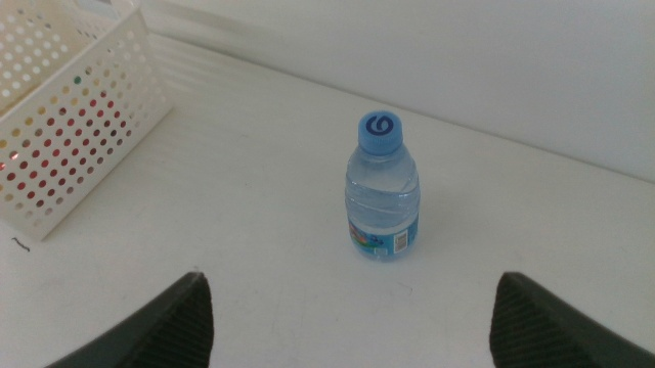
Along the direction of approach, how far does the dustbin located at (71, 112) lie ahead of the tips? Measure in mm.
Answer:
Approximately 357 millimetres.
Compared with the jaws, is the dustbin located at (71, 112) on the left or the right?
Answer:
Left.
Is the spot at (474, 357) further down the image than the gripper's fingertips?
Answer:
Yes.
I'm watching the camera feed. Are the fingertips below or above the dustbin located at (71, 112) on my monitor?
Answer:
Below.
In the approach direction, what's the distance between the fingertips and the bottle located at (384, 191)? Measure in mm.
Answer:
Approximately 230 millimetres.
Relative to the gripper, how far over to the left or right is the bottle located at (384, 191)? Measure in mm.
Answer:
Right 37 millimetres.
